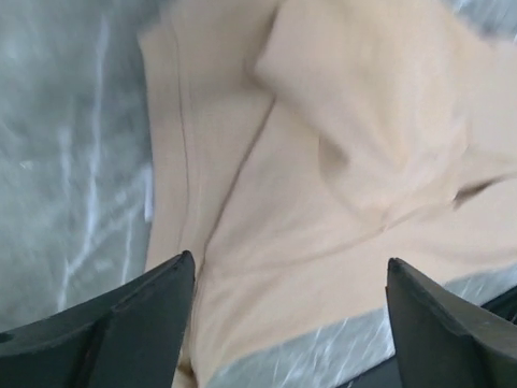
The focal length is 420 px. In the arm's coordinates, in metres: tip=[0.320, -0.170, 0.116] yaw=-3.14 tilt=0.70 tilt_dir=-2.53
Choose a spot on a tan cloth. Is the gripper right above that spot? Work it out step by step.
Tan cloth: at (342, 131)
Where the gripper would land: (183, 167)
Gap right in the image ≈ 0.093 m
Gap up in the image ≈ 0.010 m
Image right, in the arm's axes = (cos(yaw), sin(yaw)) = (cos(-3.14), sin(-3.14)) = (-1.000, -0.002)
Image up, in the arm's axes = (-sin(yaw), cos(yaw)) = (0.002, -1.000)
Move = gap right * image right + gap up * image up = 0.093 * (-1.000, -0.002) + 0.010 * (0.002, -1.000) = (-0.093, -0.010) m
Goal = tip + move = (0.320, -0.170) + (-0.093, -0.010) = (0.227, -0.180) m
Length of the move = sqrt((-0.093)^2 + (-0.010)^2) = 0.094 m
Lined up (within 0.02 m)? 0.094 >= 0.02, so no
